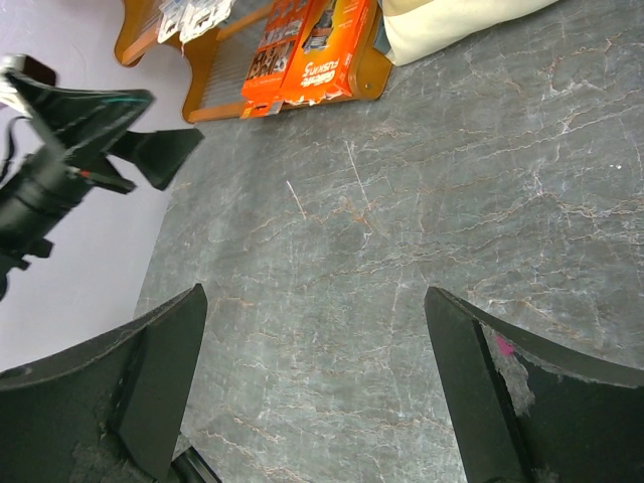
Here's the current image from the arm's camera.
(1) Could you check if the spot at pixel 549,331 is closer to the camera than 95 mm? Yes or no?
Solution: No.
(2) Could you check if the spot at pixel 56,246 is closer to the camera than 430 mm? Yes or no?
Solution: No.
(3) camera to the spot at pixel 319,106 distance pls
Solution: 460 mm.
(4) How much farther into the scene does the spot at pixel 249,272 lie than the spot at pixel 428,216?
Solution: 159 mm.
(5) Say how far the spot at pixel 549,331 is from the spot at pixel 249,272.
Solution: 329 mm.
